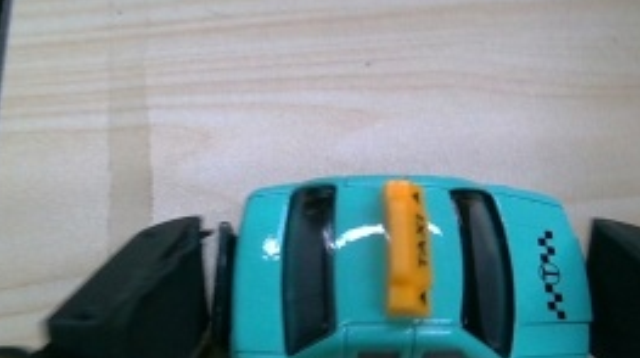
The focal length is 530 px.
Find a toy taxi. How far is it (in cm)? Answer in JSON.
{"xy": [410, 291], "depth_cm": 7.2}
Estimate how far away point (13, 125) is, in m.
0.123
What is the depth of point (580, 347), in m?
0.080
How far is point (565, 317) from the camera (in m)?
0.081
